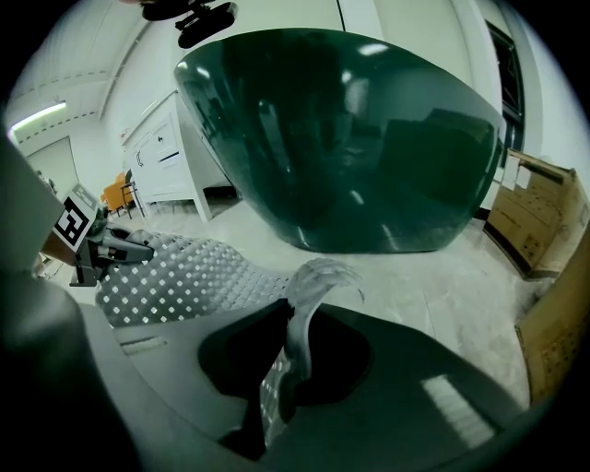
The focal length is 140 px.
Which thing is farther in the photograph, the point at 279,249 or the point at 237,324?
the point at 279,249

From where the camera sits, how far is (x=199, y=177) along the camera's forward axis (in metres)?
0.669

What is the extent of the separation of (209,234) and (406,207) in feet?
2.556

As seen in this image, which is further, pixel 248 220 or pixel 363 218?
pixel 248 220

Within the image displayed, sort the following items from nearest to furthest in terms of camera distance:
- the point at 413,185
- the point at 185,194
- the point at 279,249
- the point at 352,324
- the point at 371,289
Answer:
the point at 352,324 → the point at 413,185 → the point at 371,289 → the point at 279,249 → the point at 185,194

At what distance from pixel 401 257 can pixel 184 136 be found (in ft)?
3.628

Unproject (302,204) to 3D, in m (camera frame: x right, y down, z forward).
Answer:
(0.021, -0.076, 0.353)

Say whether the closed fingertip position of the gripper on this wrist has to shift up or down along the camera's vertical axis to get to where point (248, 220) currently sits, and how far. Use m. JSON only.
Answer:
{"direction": "up", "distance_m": 0.122}

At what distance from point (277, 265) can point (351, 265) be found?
23.8cm

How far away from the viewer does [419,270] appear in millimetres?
356

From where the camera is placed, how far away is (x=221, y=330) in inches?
2.27

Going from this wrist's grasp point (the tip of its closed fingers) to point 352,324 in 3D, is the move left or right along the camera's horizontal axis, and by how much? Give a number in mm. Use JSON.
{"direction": "right", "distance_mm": 39}

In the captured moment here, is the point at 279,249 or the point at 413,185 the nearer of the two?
the point at 413,185

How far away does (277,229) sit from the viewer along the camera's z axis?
0.467m

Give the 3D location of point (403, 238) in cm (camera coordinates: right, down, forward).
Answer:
(33.8, 1.4, 36.9)

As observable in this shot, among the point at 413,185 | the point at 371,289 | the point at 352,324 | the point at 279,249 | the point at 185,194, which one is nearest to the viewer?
the point at 352,324

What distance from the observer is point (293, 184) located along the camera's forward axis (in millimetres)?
318

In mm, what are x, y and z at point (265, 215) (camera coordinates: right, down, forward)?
(-94, -59, 436)

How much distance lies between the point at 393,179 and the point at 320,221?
0.679 ft

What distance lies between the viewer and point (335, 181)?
28.6 centimetres

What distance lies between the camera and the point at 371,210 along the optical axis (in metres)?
0.319

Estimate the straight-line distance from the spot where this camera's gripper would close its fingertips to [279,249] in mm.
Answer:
400

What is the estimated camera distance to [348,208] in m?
0.330

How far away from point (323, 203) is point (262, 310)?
294 millimetres

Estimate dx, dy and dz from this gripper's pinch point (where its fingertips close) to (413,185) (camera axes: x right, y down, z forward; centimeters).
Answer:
(27.5, -16.2, 14.2)

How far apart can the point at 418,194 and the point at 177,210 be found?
1.537m

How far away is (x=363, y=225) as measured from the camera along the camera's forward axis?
0.357 meters
